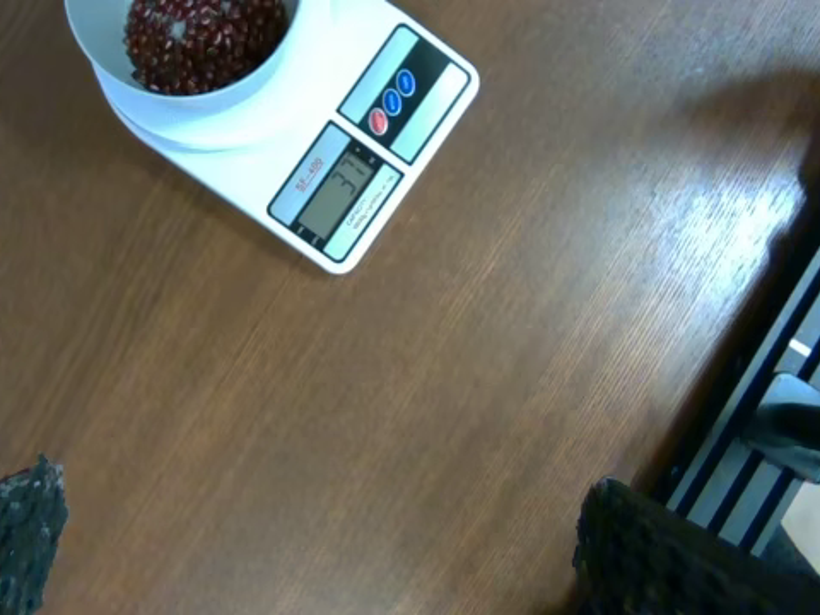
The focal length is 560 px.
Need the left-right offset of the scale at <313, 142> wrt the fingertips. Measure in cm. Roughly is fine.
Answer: Left: 1 cm.
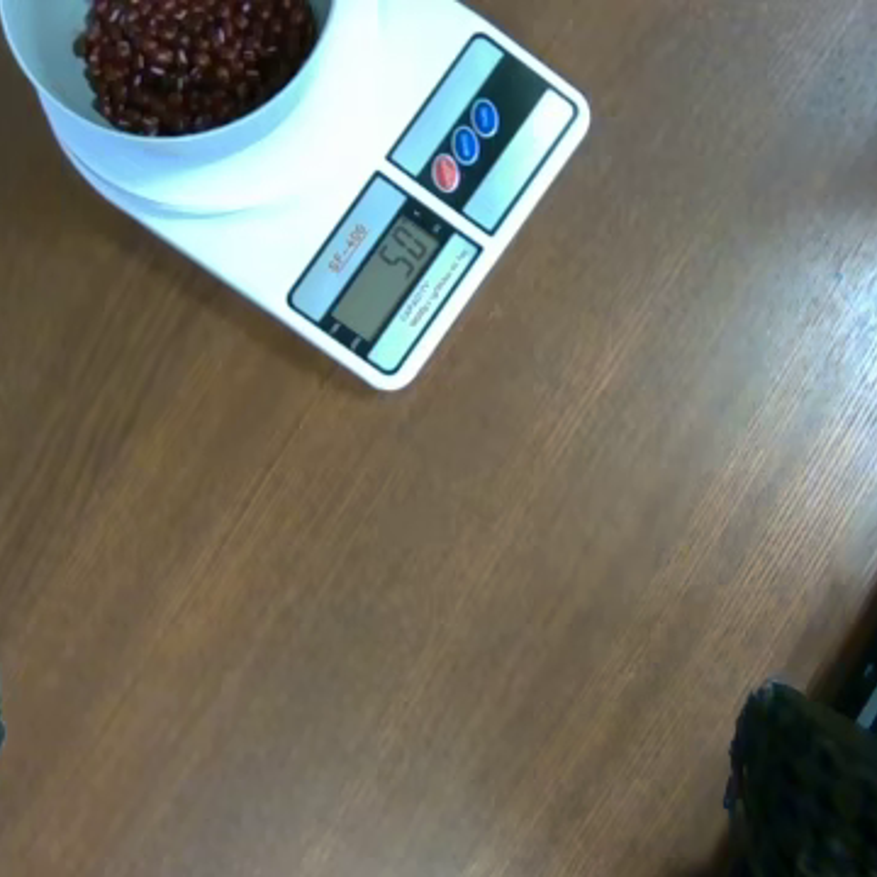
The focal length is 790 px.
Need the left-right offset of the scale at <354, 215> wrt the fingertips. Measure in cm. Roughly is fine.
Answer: Left: 1 cm.
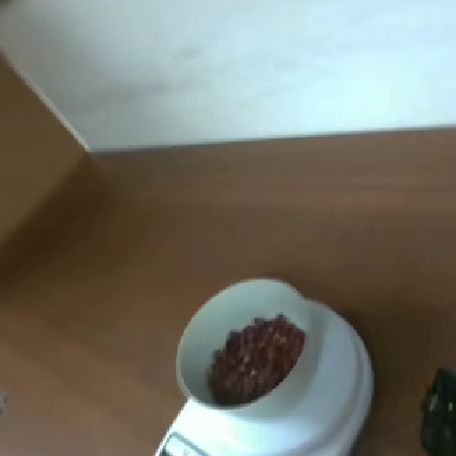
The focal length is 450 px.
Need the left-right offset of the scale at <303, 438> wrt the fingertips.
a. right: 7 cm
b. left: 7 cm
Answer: a
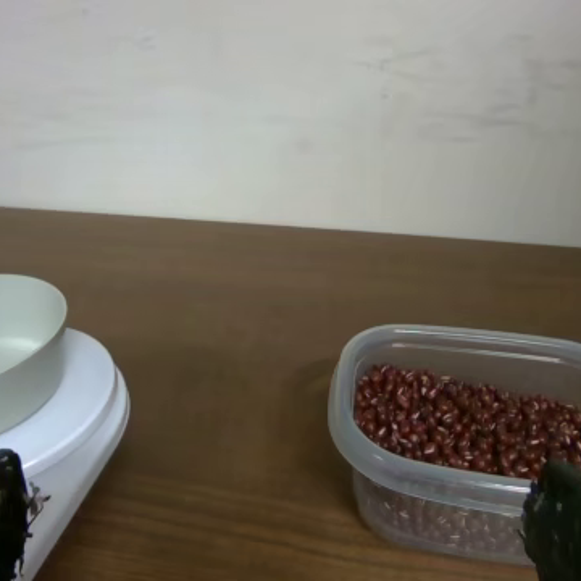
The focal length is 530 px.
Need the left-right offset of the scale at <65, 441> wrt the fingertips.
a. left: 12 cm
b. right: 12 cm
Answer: a
